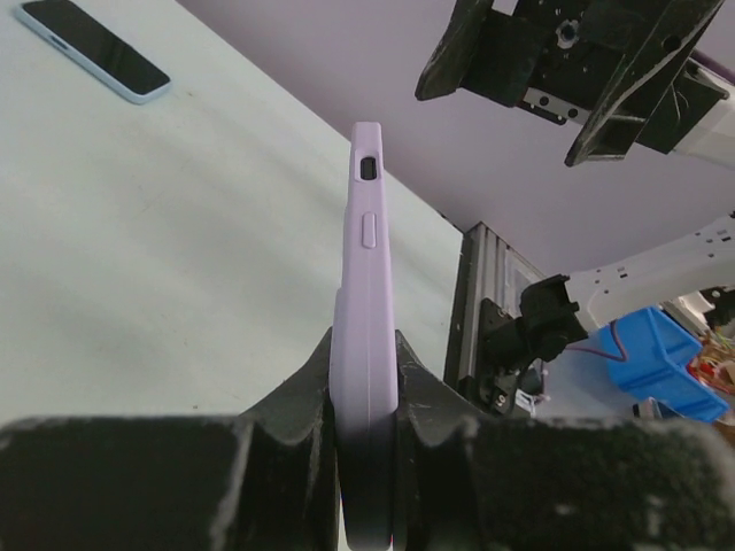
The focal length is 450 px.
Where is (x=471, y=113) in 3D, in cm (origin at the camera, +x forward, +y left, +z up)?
(76.2, -17.0, 28.3)

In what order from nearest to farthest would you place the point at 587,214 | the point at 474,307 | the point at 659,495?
the point at 659,495, the point at 474,307, the point at 587,214

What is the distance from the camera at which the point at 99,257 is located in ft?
1.282

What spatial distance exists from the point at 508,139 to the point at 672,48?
56.6 cm

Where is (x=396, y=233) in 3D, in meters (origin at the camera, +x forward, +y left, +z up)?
(0.691, -0.039, 0.070)

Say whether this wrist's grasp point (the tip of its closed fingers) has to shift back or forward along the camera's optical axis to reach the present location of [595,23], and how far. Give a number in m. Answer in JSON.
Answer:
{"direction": "forward", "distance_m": 0.105}

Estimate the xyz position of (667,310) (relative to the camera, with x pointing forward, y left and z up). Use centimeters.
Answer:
(131.1, -87.3, -9.3)

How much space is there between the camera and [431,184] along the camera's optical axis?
862 mm

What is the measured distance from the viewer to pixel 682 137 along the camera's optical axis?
14.26 inches

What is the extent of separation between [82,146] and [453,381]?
49.9 cm

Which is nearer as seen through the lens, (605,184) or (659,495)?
(659,495)

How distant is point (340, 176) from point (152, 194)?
0.962ft

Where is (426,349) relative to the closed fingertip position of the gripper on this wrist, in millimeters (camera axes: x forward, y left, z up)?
(440, -74, -75)

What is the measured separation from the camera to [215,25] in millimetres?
753

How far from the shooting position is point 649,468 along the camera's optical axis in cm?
3.3

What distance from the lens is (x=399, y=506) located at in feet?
0.241

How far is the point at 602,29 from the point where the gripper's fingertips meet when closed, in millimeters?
233

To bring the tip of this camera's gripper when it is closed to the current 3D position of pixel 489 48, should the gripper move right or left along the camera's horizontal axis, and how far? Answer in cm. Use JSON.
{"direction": "right", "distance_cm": 7.9}

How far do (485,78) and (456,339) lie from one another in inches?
16.21

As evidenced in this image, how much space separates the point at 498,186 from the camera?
837mm

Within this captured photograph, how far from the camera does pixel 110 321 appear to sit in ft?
1.208

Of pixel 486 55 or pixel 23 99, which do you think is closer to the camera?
pixel 486 55

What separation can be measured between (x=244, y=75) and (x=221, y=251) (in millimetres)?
350

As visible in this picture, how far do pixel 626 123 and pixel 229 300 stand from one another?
36.5 centimetres

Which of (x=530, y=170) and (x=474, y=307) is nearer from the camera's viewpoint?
(x=474, y=307)

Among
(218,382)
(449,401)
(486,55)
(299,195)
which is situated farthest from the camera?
(299,195)

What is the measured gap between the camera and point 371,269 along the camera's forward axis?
111 millimetres
